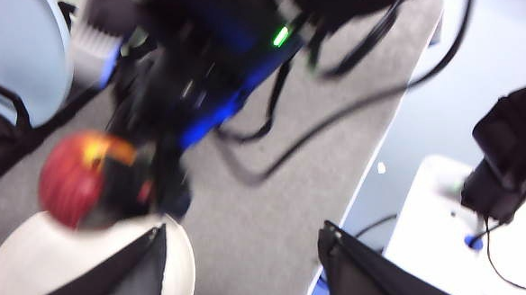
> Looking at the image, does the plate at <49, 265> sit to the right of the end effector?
no
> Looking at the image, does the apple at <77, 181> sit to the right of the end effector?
no
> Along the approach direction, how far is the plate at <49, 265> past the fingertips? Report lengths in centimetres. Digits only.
23.8
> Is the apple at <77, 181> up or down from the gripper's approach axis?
down
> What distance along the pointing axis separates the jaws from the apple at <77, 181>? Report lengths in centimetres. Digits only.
9.8
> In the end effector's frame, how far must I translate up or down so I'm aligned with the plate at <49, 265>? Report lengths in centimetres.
18.3 down
